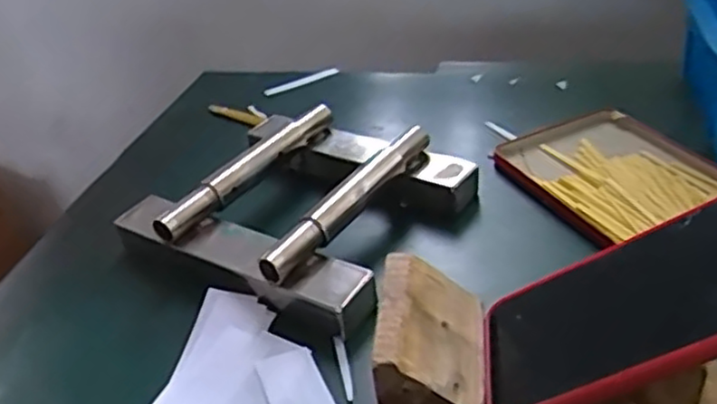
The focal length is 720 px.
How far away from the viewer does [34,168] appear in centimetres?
148.6

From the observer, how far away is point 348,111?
0.728 m

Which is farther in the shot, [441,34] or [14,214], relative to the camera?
[14,214]

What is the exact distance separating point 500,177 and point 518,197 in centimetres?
2.1

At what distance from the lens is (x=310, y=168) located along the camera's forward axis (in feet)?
1.847

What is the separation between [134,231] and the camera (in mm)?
492

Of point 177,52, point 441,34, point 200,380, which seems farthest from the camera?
point 177,52

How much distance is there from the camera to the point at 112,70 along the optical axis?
4.570ft

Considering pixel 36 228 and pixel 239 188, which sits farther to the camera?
pixel 36 228

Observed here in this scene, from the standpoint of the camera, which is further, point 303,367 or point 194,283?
point 194,283

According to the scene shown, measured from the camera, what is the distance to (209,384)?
0.393m

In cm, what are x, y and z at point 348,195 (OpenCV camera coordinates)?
(-0.7, -0.4, 46.1)

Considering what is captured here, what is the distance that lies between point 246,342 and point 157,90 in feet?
3.413

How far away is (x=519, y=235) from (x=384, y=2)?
71.5cm

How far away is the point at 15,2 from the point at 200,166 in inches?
39.20

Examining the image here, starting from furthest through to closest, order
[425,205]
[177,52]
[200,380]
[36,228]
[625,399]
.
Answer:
[36,228], [177,52], [425,205], [200,380], [625,399]

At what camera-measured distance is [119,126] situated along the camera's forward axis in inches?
56.36

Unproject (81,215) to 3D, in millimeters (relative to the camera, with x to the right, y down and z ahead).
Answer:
(-239, 11, 619)

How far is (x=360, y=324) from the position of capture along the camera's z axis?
441 millimetres

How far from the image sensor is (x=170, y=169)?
2.122ft

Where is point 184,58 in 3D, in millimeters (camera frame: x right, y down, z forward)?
(-318, -262, 1309)

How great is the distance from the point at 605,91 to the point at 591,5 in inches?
24.44

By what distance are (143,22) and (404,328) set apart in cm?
114.0
